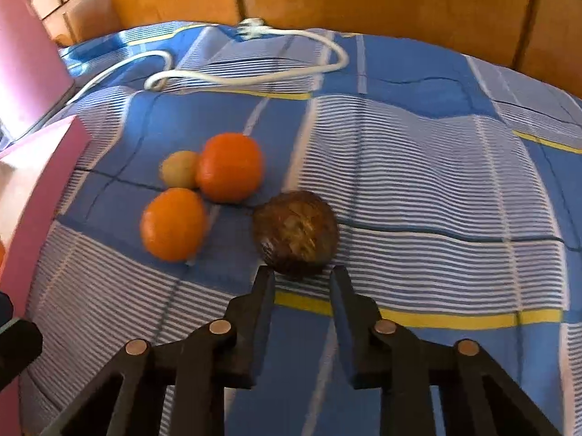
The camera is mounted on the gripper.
Seen from the wrist camera, is moving the dark brown fruit at [295, 232] toward the small yellowish fruit at [178, 168] a move to the right or to the left?
Left
Does the dark brown fruit at [295, 232] span less than 6.4 centimetres in width? (yes/no)
Yes
